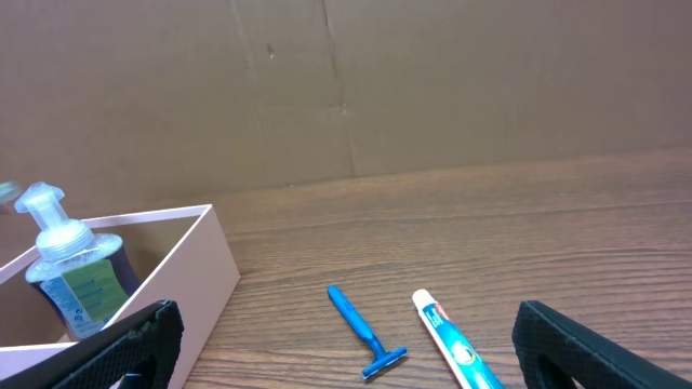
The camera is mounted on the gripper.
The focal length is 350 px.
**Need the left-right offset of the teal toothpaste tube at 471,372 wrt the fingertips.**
Right 0.092 meters.

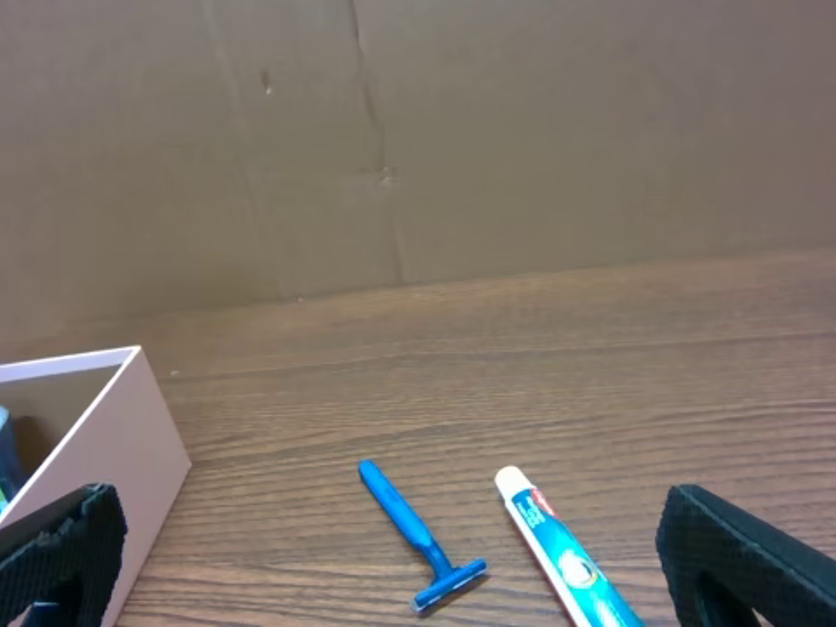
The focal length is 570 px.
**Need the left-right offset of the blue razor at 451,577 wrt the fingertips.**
Right 0.034 meters.

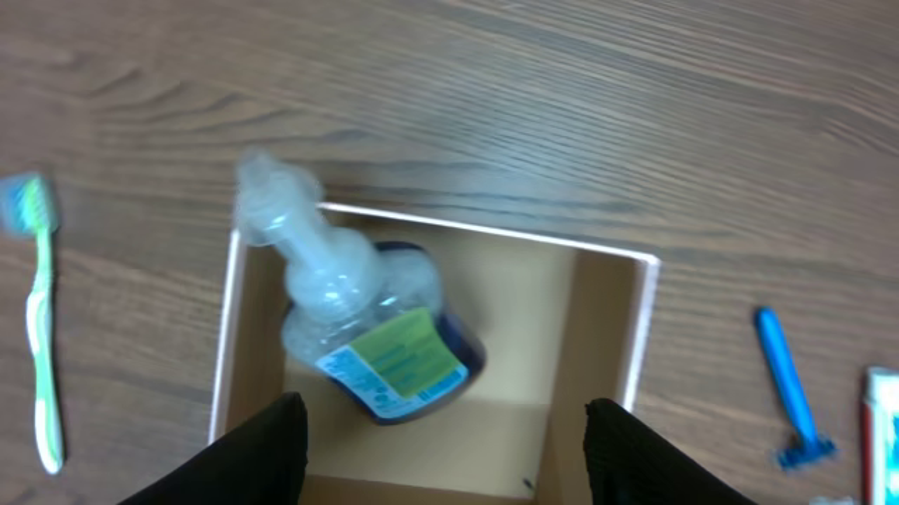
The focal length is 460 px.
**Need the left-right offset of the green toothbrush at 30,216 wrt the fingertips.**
Left 0.259 meters.

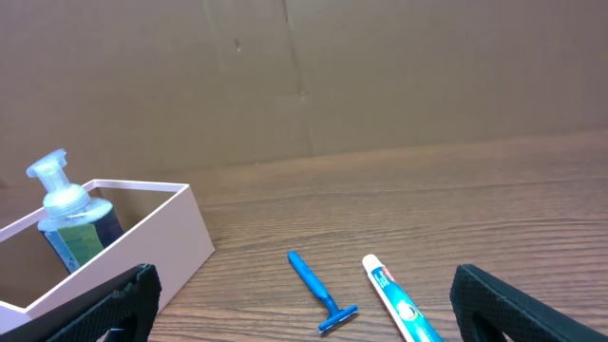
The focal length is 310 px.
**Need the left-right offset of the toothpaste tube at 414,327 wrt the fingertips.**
Right 0.092 meters.

